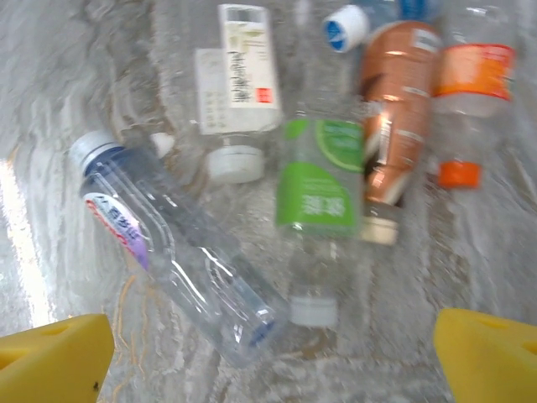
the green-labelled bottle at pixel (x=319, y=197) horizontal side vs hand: right
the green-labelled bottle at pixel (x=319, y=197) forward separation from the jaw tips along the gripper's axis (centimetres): 12.2
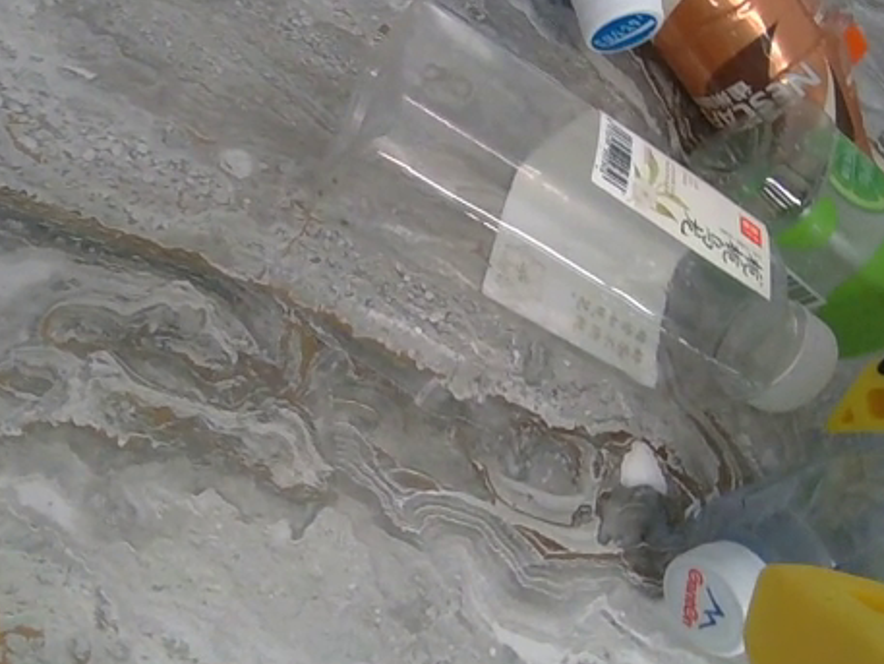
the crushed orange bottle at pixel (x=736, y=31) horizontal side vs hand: right
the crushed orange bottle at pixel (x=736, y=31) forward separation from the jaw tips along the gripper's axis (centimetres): 24.7
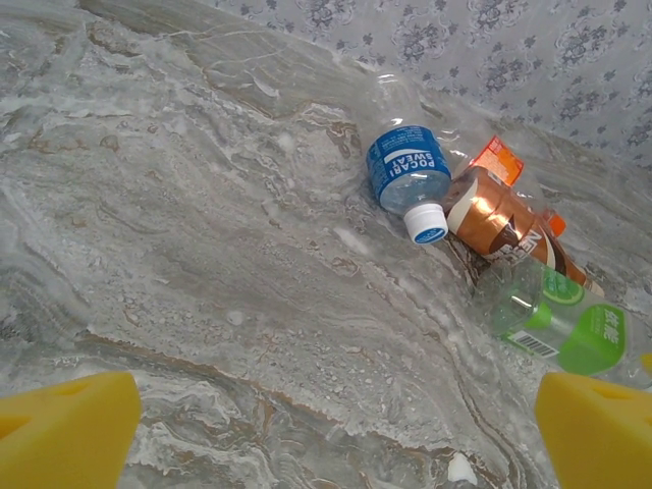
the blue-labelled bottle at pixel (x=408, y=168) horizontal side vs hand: right
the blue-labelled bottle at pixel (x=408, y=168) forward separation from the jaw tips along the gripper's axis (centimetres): 23.7
